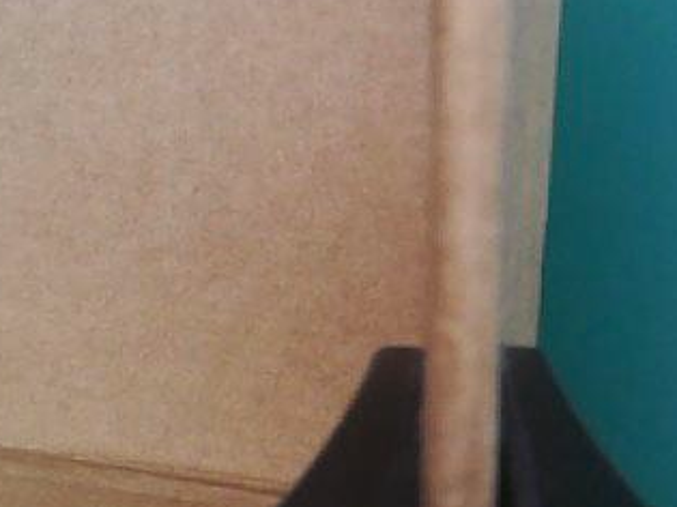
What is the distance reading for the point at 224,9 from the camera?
0.567 ft

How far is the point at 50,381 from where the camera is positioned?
194 mm

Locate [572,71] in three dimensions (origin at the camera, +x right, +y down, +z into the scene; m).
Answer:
(0.059, -0.045, 0.260)

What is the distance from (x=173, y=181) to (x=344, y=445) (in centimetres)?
9.4

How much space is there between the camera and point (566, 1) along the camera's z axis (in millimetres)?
260

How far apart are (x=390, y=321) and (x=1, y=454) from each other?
76mm

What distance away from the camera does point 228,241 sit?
181 millimetres

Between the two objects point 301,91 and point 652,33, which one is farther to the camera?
point 652,33

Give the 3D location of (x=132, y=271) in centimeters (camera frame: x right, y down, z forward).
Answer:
(-3.5, 0.3, 18.7)

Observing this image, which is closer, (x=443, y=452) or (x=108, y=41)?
(x=443, y=452)

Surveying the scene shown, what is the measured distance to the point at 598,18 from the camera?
0.841 feet

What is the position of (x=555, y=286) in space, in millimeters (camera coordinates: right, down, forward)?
(54, 8, 262)

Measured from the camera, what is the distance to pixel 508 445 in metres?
0.096

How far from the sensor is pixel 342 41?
16.8 cm

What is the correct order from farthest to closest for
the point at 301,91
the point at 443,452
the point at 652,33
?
the point at 652,33
the point at 301,91
the point at 443,452

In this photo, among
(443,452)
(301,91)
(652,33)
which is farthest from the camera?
(652,33)

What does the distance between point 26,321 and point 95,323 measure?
13 mm

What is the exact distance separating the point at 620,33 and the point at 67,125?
5.42 inches

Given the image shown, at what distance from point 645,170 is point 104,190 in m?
0.132

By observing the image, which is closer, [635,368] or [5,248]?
[5,248]

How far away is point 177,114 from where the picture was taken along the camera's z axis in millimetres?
180

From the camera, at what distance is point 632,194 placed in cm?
25.3
